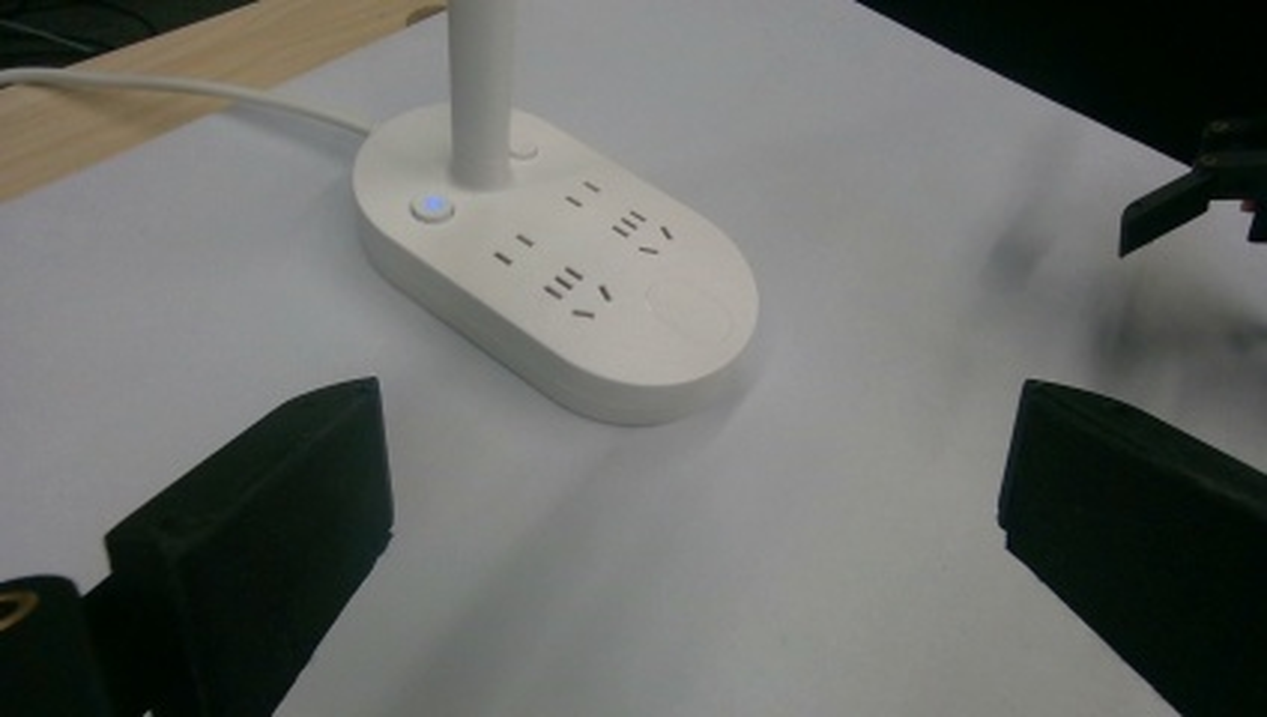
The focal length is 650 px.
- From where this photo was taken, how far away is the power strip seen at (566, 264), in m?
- Looks like 0.250 m.
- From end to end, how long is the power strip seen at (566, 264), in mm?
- That's around 175 mm.
